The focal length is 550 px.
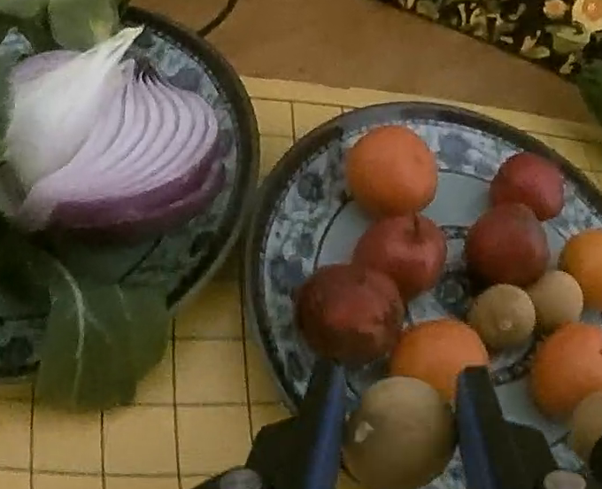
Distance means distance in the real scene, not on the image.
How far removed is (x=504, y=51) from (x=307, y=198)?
0.659 ft

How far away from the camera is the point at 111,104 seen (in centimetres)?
15.4

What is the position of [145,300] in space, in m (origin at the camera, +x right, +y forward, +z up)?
(-0.045, 0.150, -0.016)

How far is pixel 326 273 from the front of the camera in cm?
16.2

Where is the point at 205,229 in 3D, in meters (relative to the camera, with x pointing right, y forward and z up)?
(-0.032, 0.182, 0.005)

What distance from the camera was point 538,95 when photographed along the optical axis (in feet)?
0.976

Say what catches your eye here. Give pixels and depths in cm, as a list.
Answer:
- brown kiwi (400, 434): 11.4 cm
- purple onion (126, 159): 14.3 cm
- blue patterned fruit plate (285, 275): 18.2 cm

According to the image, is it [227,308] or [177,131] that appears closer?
[177,131]

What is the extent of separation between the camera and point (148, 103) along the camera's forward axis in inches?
6.26

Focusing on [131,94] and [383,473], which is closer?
[383,473]

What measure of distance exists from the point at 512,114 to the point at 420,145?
111 millimetres

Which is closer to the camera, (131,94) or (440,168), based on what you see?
(131,94)

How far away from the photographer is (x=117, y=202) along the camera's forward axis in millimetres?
136

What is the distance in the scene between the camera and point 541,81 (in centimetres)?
30.6

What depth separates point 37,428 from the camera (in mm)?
149

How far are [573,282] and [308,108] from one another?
0.447ft

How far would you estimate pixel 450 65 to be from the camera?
292 mm

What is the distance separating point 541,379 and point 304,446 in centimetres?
10.8
